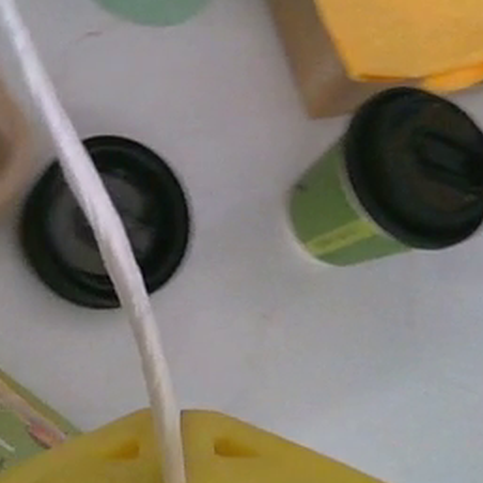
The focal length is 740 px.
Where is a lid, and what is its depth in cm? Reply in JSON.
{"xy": [421, 166], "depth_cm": 37.0}
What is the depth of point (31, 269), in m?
0.416
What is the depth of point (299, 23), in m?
0.498
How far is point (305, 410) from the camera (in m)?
0.438
